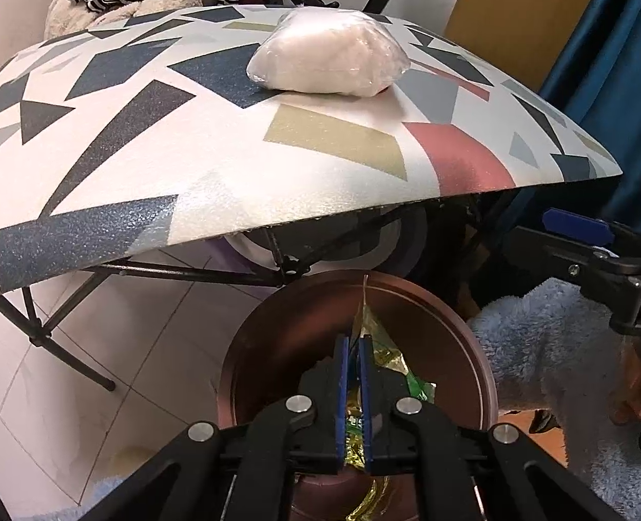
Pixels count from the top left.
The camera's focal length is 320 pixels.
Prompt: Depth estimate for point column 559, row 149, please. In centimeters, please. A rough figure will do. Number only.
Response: 27

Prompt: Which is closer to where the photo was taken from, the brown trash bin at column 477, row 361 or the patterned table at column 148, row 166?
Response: patterned table

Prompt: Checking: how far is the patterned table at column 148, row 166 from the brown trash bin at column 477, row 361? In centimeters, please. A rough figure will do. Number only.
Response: 32

